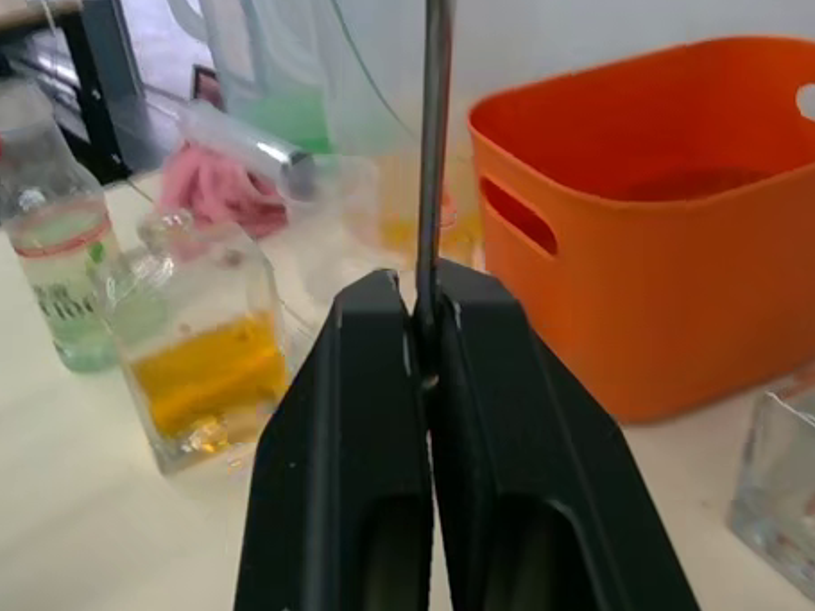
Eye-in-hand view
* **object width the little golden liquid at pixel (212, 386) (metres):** 0.08
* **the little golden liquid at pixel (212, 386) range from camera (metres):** 0.40
